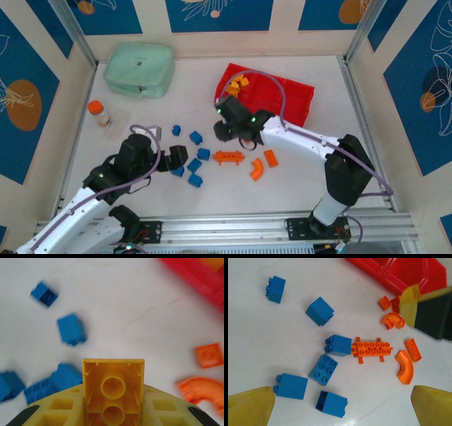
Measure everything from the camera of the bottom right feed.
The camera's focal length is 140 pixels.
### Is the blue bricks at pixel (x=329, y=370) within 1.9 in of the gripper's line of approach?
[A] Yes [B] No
B

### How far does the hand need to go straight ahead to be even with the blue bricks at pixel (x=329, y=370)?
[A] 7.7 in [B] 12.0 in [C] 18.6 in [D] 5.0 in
D

